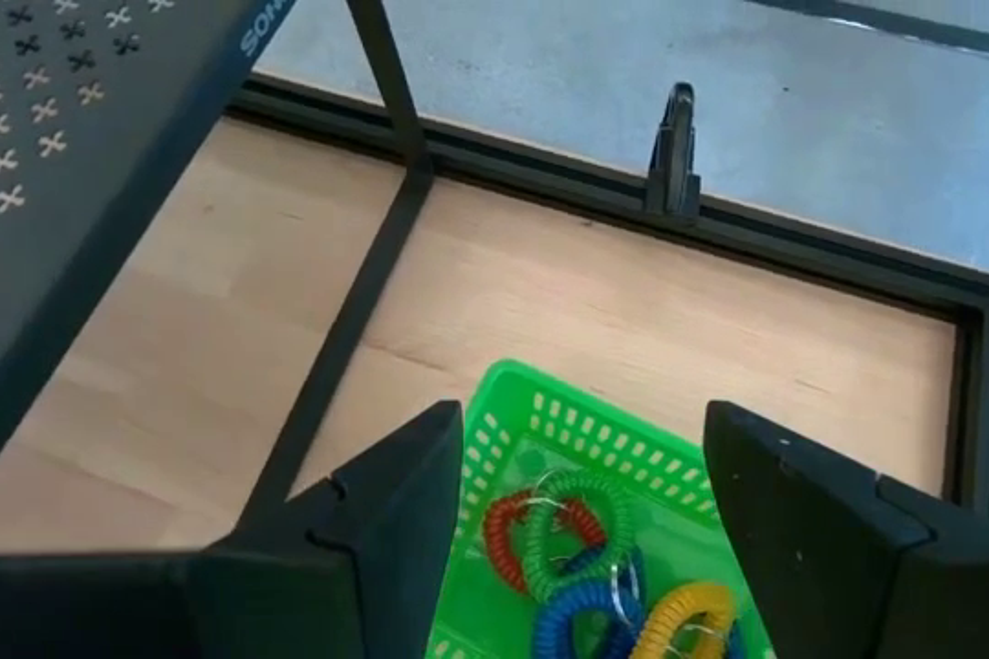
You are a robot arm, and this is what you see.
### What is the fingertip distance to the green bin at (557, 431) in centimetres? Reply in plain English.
The green bin at (557, 431) sits 14.3 centimeters from the gripper's fingertips.

